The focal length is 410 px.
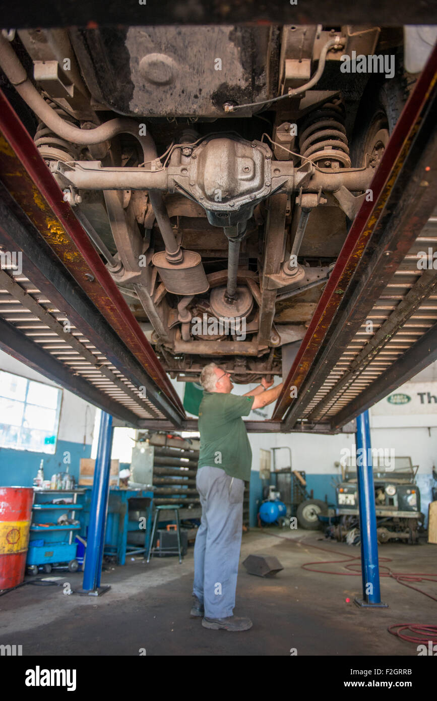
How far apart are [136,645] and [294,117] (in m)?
2.97

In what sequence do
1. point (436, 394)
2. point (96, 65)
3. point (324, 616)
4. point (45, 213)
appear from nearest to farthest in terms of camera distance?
point (45, 213) → point (96, 65) → point (324, 616) → point (436, 394)

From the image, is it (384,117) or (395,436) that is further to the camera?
(395,436)

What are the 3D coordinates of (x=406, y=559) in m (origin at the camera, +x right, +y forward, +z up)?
(2.83, 6.20, -3.16)

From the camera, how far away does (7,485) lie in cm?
552

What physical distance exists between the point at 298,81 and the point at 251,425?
10.9 ft

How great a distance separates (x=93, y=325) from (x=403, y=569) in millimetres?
5399

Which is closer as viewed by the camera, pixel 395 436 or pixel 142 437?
pixel 142 437

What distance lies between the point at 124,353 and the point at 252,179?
1287mm

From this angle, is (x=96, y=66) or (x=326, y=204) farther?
(x=326, y=204)

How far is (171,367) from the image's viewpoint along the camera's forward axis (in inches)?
164

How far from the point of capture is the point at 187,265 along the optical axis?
257cm

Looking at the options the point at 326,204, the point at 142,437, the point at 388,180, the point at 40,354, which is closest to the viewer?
the point at 388,180

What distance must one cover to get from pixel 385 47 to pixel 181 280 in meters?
1.61

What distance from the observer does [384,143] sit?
196 centimetres

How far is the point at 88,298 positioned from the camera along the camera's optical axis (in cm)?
188

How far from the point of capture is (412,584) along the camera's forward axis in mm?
4406

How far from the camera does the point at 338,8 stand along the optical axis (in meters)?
0.53

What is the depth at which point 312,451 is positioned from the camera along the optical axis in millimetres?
13008

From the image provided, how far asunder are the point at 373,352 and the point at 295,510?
1073 cm

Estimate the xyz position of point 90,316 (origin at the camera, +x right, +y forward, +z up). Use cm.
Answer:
(-63, 201, 16)

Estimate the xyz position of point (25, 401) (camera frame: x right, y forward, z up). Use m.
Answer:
(-2.94, 6.24, -0.77)

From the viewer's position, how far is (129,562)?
555 centimetres
